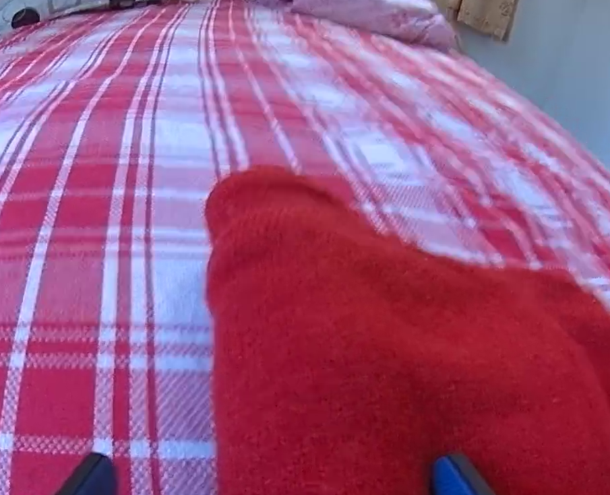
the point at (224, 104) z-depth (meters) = 0.387
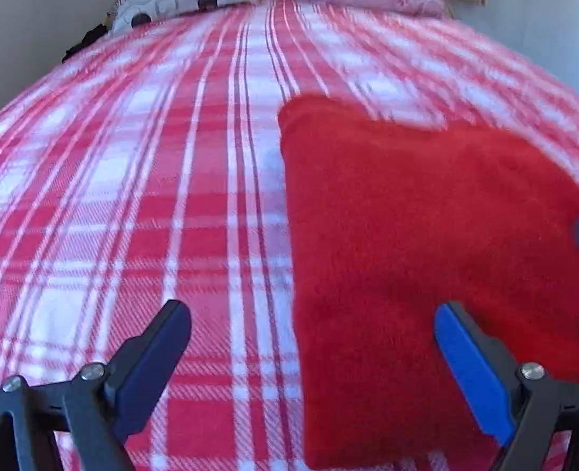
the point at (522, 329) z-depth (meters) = 0.110
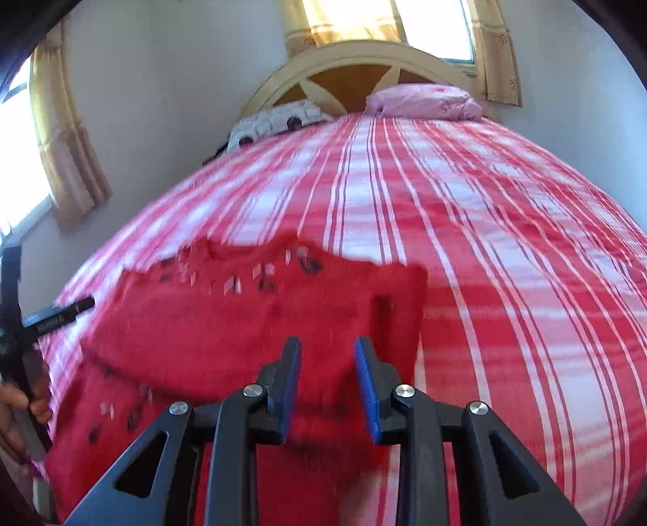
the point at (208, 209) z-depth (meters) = 0.473
